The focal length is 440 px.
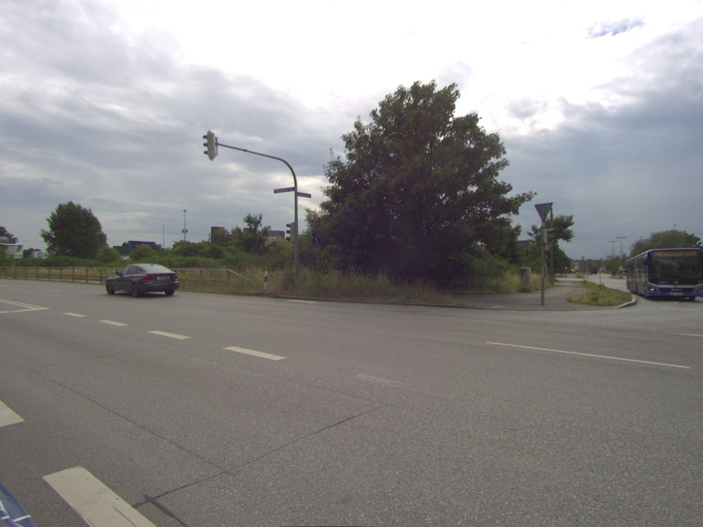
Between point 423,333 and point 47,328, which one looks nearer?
point 423,333

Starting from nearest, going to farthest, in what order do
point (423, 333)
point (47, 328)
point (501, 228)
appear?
point (423, 333), point (47, 328), point (501, 228)

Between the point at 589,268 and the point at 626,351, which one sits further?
the point at 589,268

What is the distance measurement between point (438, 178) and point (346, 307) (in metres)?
6.43

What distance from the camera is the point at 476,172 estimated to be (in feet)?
74.0

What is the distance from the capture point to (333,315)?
12.4 m

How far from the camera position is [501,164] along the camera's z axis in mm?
22618

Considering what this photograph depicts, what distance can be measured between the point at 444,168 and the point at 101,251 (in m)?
77.3

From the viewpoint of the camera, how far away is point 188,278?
19.1 metres

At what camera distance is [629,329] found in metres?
10.3

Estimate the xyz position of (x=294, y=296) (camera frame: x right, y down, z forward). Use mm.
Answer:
(-2372, 1301, 17966)

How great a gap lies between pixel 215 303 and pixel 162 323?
531 cm

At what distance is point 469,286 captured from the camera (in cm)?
2304

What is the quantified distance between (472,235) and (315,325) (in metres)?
10.1

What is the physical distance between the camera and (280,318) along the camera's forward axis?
466 inches

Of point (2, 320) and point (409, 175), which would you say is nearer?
point (2, 320)

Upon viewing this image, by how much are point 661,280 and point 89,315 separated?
1105 inches

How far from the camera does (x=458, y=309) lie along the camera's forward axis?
15.4 m

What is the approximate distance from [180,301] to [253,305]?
12.2 ft

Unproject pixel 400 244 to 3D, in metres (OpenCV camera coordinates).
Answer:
(2.43, -0.93, 22.14)

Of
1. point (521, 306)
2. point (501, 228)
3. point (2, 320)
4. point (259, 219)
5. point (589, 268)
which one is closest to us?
point (2, 320)

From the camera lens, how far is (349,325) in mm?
10536

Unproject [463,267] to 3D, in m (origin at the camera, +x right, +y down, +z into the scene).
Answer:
(5.75, 0.21, 22.81)
